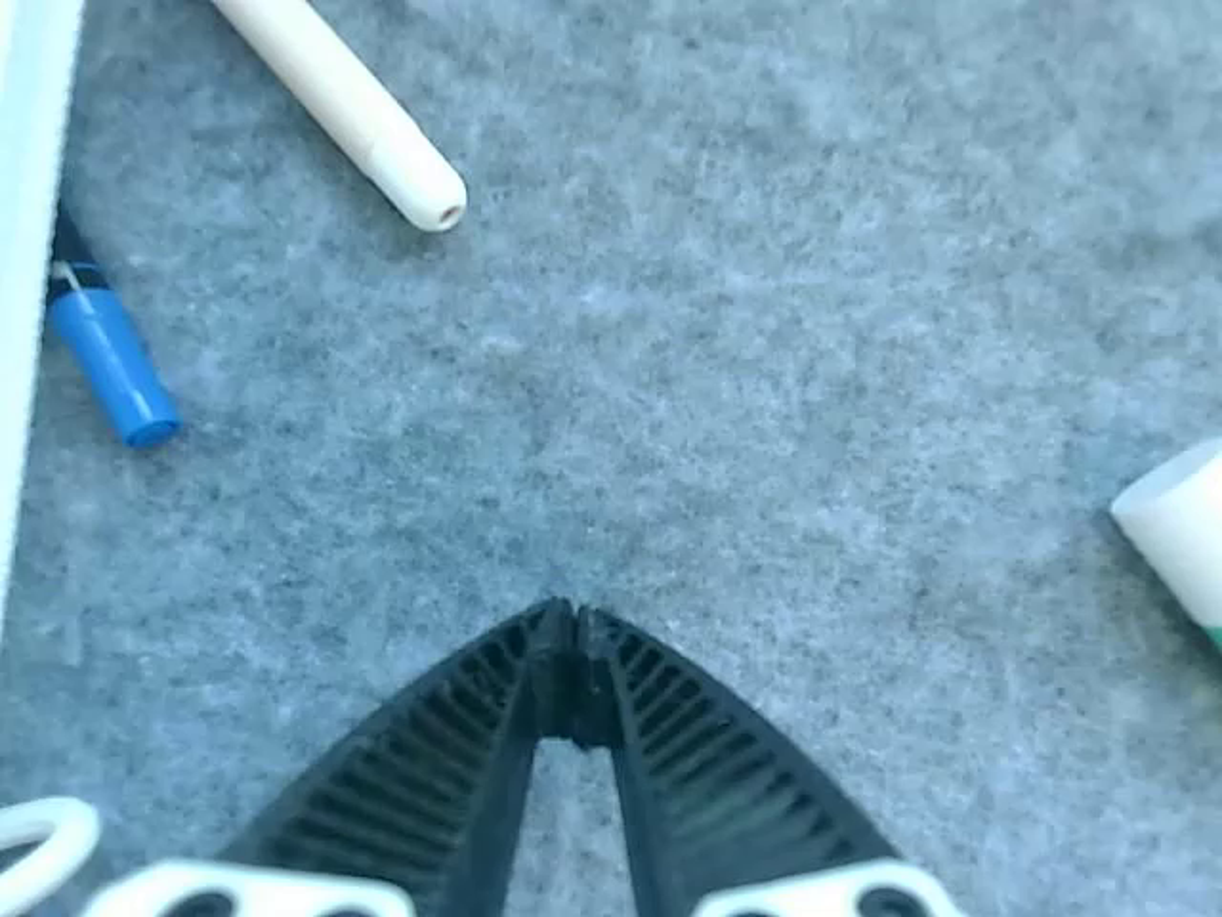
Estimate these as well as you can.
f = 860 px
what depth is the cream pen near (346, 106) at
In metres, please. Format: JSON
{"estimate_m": 0.140}
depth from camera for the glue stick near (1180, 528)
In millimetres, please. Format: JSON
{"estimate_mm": 127}
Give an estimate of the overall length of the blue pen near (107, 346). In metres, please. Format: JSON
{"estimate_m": 0.034}
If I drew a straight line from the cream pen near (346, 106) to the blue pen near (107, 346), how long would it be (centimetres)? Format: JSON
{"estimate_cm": 5.3}
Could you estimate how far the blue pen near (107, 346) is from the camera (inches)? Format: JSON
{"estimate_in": 5.2}
